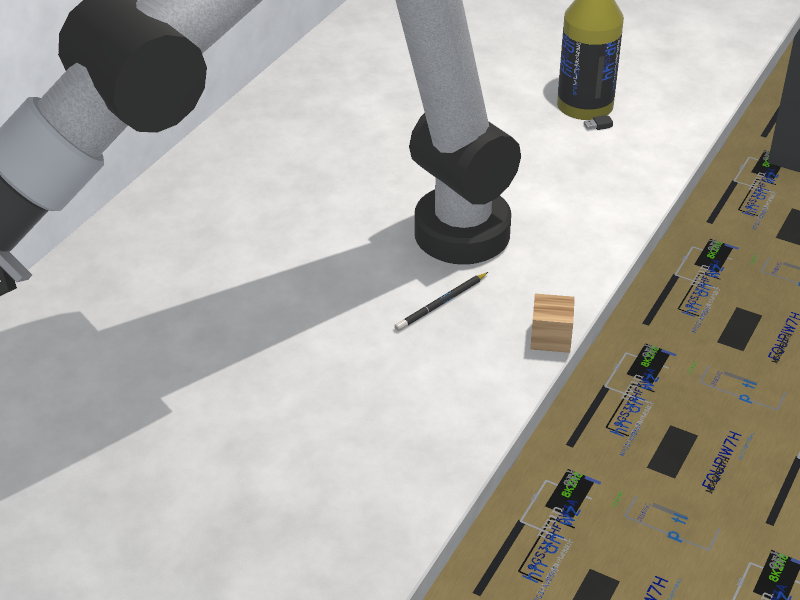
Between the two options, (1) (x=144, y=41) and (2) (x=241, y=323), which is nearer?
(1) (x=144, y=41)

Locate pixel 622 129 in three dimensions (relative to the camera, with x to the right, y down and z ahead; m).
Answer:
(0.259, -0.199, 1.586)

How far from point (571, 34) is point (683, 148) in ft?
0.599

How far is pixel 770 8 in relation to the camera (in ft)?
5.887

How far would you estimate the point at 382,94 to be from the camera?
5.396 feet

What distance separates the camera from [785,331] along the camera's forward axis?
100.65 inches

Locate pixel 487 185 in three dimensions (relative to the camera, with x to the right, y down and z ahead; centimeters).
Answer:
(8.7, -11.4, 135.0)

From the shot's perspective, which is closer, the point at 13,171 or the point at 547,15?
the point at 13,171

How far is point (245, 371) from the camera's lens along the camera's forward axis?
128.8cm

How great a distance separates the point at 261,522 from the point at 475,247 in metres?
0.389

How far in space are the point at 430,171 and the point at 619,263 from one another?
8.63 inches

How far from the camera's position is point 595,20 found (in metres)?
1.520

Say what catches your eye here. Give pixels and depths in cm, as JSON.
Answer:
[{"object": "plug", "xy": [599, 123], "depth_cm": 158.0}, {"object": "pen", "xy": [438, 302], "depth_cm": 134.9}]

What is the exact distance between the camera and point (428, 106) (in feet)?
4.239

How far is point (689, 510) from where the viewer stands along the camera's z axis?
7.330 ft

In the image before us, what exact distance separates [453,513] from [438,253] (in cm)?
33.3

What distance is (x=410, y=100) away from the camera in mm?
1634

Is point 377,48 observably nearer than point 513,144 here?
No
